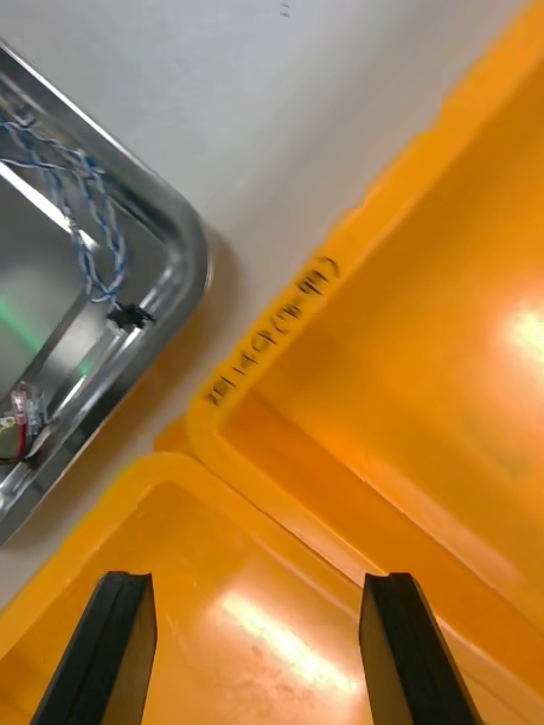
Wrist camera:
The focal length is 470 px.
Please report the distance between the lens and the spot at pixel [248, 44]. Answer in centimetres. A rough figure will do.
22 cm

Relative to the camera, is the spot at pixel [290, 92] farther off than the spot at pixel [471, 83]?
Yes

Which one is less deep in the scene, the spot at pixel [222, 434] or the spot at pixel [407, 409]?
The spot at pixel [222, 434]

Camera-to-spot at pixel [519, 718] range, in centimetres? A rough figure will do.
24 cm

